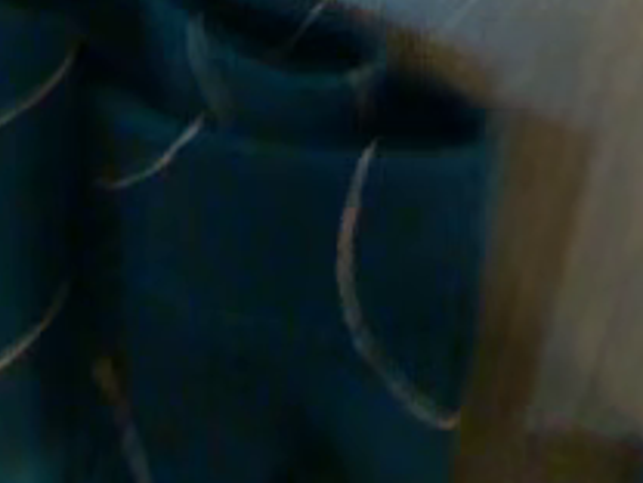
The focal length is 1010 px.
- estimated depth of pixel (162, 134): 9.0cm.
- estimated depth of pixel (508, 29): 8.7cm.
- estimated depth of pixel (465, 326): 9.0cm.
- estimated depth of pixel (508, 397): 9.8cm.
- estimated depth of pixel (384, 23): 9.1cm.
